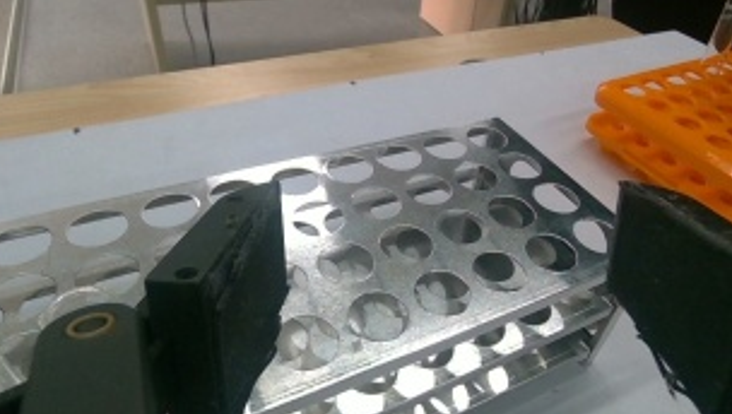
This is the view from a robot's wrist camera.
Depth comparison of the spot at pixel (x=550, y=18) and the metal rack at (x=403, y=246): the farther is the spot at pixel (x=550, y=18).
Between the spot at pixel (x=497, y=246) and the spot at pixel (x=728, y=403), the one that lies farther from the camera is the spot at pixel (x=497, y=246).
Measured point to point, the metal rack at (x=403, y=246) and the spot at pixel (x=275, y=42) are 77 in apart.
From the viewpoint of this photo, the spot at pixel (x=275, y=42) is 79 in away.
Comparing how far the spot at pixel (x=641, y=265) and the spot at pixel (x=124, y=92) are from the camera, the nearer is the spot at pixel (x=641, y=265).
Along the camera's viewing axis, the spot at pixel (x=90, y=265) is 7 in out.
